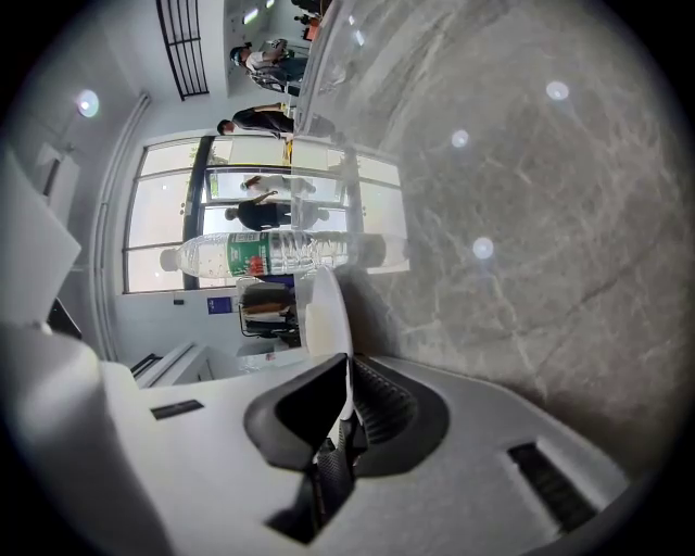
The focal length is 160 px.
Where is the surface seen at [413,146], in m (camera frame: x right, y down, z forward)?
(0.034, -0.069, 0.070)

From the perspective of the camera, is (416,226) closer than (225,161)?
Yes

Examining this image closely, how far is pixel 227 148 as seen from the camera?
2.899 meters

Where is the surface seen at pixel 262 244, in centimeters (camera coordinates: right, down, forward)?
(-11.6, -4.0, 20.2)

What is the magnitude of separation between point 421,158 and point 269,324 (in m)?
3.162

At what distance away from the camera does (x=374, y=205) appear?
0.110 m

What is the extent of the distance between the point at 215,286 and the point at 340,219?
154.72 inches

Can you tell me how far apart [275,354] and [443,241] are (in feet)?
10.182

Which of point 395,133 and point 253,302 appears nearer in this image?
point 395,133

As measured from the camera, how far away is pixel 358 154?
4.75 inches

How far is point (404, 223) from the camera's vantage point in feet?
0.281

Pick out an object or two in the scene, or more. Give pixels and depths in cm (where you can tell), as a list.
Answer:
- bottle [261,251]: 20.1 cm
- plate [325,316]

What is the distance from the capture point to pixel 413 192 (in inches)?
3.03

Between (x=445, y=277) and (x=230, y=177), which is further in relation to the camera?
(x=230, y=177)

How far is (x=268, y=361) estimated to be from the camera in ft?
8.315

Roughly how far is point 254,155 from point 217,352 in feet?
15.087

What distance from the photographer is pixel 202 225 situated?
2772 mm

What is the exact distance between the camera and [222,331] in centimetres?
265.8
